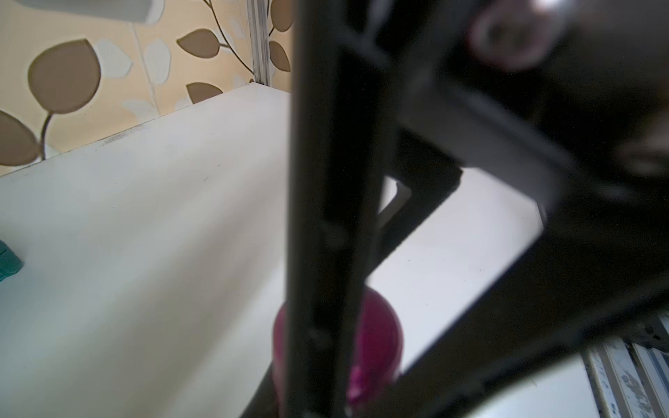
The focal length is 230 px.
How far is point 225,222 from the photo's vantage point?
292 millimetres

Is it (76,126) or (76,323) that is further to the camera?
(76,126)

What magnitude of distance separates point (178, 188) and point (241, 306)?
201 mm

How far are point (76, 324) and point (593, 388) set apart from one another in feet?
1.489

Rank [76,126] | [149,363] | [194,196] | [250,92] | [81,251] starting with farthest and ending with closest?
[250,92], [76,126], [194,196], [81,251], [149,363]

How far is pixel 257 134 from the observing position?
454 mm

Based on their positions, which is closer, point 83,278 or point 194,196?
point 83,278

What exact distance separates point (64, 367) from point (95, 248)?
0.114 meters

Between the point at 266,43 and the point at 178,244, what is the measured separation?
0.606 meters

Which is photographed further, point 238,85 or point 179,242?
point 238,85

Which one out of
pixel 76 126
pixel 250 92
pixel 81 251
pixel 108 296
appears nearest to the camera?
pixel 108 296

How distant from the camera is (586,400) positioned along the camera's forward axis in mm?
199

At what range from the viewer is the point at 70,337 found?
0.191 m

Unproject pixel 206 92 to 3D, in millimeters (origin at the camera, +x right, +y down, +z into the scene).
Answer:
(-307, -259, 563)

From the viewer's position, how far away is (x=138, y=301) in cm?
21.6

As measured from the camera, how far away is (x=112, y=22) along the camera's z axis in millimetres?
379

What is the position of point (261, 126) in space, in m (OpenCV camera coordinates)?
(-0.147, -0.154, 0.477)

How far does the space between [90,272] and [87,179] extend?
16.3cm

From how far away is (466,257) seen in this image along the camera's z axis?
29.3cm

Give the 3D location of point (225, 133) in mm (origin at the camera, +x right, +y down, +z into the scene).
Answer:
(-205, -131, 444)

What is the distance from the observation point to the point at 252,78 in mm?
683

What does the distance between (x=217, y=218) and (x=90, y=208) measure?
0.152m

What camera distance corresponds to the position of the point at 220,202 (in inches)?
12.45
